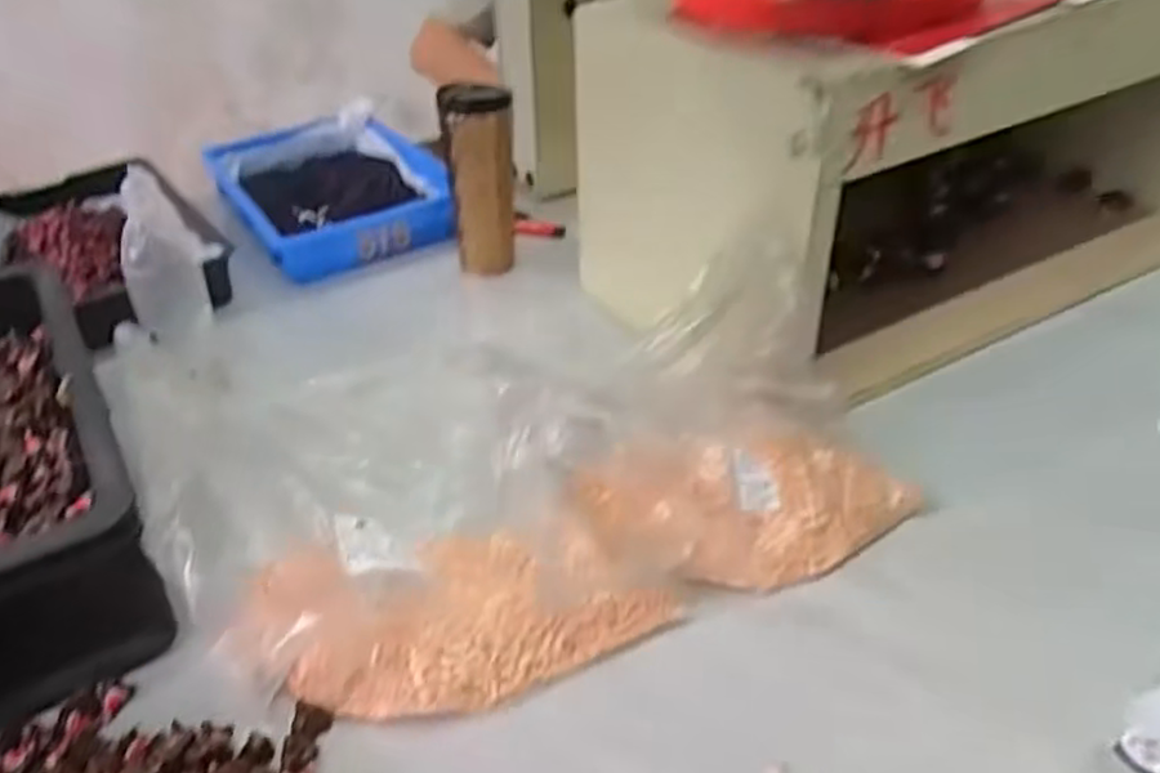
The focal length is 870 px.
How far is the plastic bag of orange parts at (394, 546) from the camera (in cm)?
62.5
